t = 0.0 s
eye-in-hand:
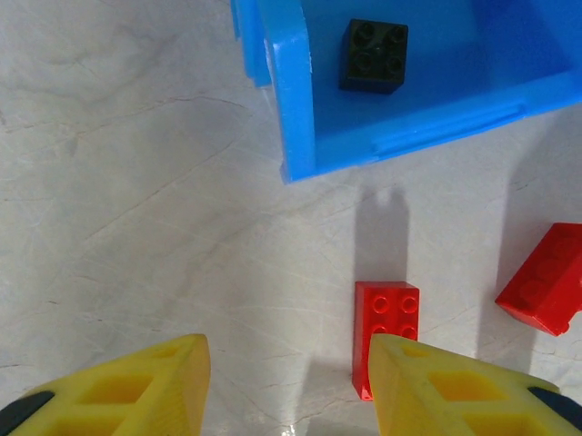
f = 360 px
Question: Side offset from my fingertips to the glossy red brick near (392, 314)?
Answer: right: 5.7 cm

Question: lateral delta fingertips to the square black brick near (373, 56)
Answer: right: 4.6 cm

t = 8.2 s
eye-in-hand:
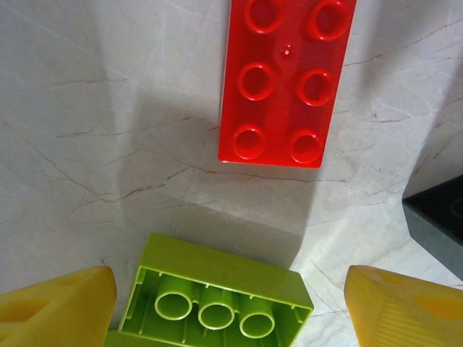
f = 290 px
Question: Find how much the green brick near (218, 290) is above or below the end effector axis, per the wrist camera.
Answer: down: 1.1 cm

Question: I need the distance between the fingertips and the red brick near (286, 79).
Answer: roughly 6.4 cm

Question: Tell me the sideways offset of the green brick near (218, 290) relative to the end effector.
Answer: left: 0.4 cm

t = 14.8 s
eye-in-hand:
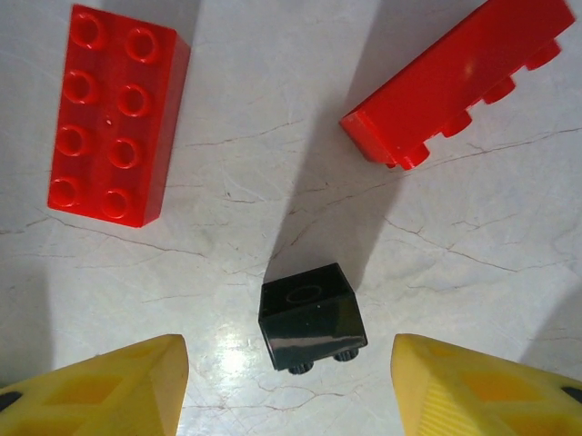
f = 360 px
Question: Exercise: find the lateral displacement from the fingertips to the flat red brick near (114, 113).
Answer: left: 5.3 cm

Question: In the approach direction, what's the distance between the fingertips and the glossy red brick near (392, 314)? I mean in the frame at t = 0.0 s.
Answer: roughly 8.3 cm

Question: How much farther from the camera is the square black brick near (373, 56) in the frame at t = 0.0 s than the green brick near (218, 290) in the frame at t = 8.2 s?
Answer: 8.7 cm

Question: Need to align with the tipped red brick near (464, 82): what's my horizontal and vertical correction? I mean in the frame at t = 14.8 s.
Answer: right: 4.9 cm, up: 6.3 cm

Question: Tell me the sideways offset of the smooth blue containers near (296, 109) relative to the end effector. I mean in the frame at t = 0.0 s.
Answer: right: 0.3 cm

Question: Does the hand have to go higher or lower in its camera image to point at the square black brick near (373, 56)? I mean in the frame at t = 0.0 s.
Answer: up

